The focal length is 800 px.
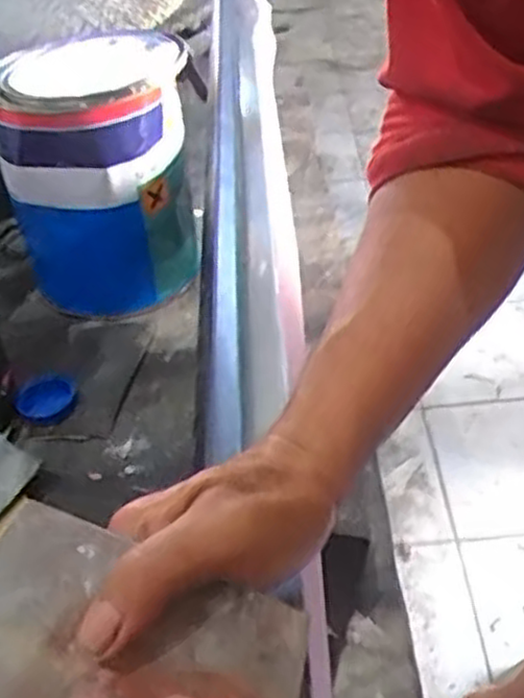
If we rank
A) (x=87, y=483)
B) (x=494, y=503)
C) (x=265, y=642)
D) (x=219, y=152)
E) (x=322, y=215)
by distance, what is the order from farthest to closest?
(x=494, y=503), (x=322, y=215), (x=219, y=152), (x=87, y=483), (x=265, y=642)

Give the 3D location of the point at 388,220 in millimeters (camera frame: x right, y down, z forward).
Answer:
(61, -62, 382)

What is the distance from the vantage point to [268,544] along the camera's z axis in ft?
0.944

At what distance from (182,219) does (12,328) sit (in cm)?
19.9

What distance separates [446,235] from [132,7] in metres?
0.633

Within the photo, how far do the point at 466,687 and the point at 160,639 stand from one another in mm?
908

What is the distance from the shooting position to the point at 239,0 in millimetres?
1141

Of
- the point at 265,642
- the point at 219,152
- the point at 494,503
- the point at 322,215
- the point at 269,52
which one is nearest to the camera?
the point at 265,642

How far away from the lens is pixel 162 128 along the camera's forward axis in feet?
2.225

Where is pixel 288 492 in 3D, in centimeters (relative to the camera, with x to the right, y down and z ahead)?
(1.0, 5.5, 30.2)

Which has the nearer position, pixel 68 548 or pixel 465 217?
pixel 68 548

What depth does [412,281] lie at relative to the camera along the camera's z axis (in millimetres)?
360

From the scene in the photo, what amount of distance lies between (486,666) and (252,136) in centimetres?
78.6

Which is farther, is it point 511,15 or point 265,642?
point 511,15

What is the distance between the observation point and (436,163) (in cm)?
37.6

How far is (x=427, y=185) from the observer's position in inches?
14.82

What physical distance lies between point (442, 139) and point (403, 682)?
30.2cm

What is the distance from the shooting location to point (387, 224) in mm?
382

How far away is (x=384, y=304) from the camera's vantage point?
356 millimetres

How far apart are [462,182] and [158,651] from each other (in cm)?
24.3

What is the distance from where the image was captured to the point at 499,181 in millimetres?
370

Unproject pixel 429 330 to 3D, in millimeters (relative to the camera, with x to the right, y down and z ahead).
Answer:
(76, -9, 359)
